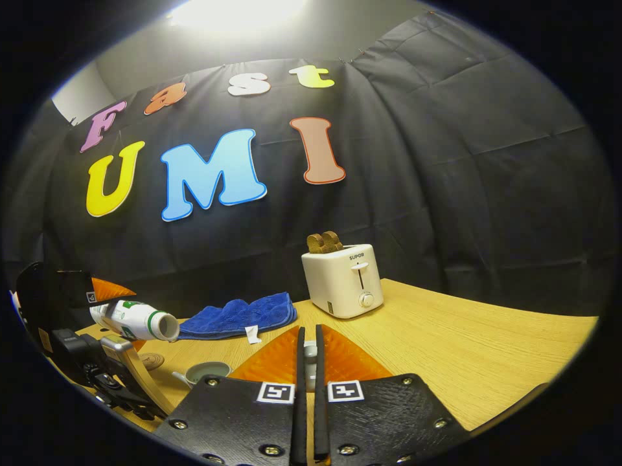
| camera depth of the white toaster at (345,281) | 39.4 cm |
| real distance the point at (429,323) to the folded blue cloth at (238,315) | 39.7 cm |
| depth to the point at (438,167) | 54.4 cm |
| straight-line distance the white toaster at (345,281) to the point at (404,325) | 15.2 cm |
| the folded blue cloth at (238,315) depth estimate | 42.3 cm |
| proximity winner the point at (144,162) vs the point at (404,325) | the point at (404,325) |
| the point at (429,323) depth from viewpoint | 26.8 cm |
